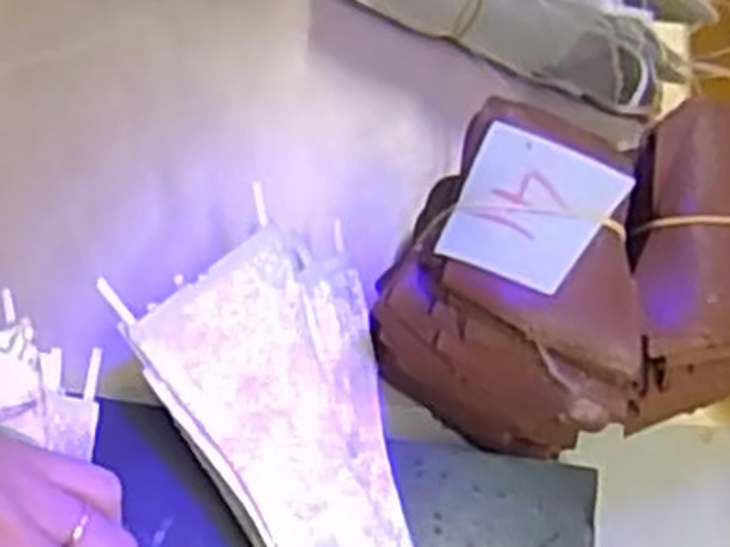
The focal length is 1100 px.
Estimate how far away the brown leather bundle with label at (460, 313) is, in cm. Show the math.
Opposite edges: (506, 100), (506, 455)
True size ≈ 12.4 cm
Size in the image = 455 − 100 = 355 px
Depth = focal length × true size ÷ size in the image = 1100 × 12.4 ÷ 355 = 38.4 cm
